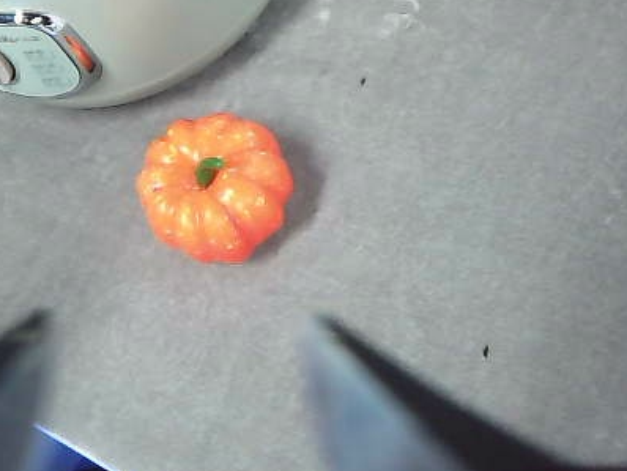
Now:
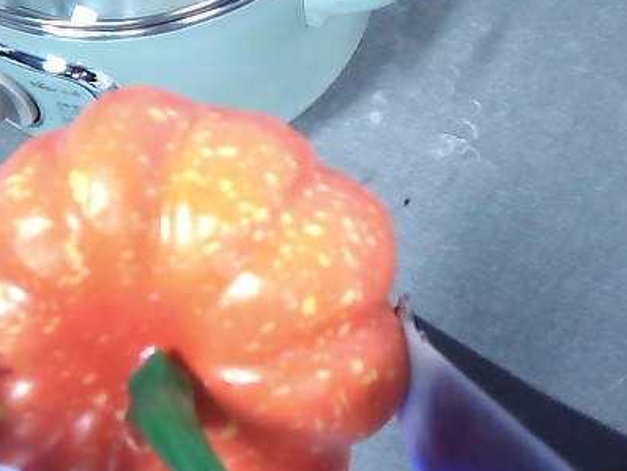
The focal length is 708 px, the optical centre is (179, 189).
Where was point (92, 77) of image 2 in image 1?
[47, 21]
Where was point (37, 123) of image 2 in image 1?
[15, 79]
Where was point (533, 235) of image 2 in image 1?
[482, 82]
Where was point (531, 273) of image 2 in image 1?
[486, 115]
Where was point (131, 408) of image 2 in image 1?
moved
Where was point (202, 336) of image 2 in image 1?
moved
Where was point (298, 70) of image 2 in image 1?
out of view
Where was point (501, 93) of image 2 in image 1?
out of view
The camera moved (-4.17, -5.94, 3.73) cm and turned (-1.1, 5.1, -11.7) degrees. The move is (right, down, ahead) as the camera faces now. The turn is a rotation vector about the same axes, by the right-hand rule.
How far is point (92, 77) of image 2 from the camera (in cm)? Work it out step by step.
Match in image 1: (47, 21)
Lens distortion: small
Without the rotation = (47, 21) rotated by (1.1, -5.1, 11.7) degrees = (20, -27)
Shift in y = -27 - 77 = -104 px
Pixels from centre = -27 - 189 = -216 px
Depth = (focal length * move down - pixels from centre * move ahead) / shift = (708 * (-5.94) - (-216) * 3.73) / (-104) = (-4205.52 - (-805.68)) / (-104) = -3399.84 / (-104) = 32.7 cm
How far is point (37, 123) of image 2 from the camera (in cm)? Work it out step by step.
Match in image 1: (15, 79)
Lens distortion: small
Without the rotation = (15, 79) rotated by (1.1, -5.1, 11.7) degrees = (-25, 24)
Shift in y = 24 - 123 = -99 px
Pixels from centre = 24 - 189 = -165 px
Depth = (focal length * move down - pixels from centre * move ahead) / shift = (708 * (-5.94) - (-165) * 3.73) / (-99) = (-4205.52 - (-615.45)) / (-99) = -3590.07 / (-99) = 36.3 cm
